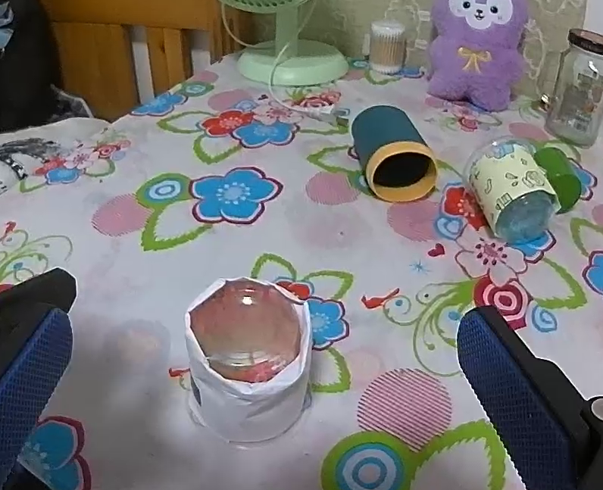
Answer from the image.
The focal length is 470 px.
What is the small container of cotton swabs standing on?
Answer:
The flowered tablecloth
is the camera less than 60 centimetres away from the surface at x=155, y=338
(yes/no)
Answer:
yes
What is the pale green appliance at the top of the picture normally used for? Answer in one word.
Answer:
Cooling
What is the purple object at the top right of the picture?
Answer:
A plush toy
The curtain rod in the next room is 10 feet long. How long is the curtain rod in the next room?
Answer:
10 feet
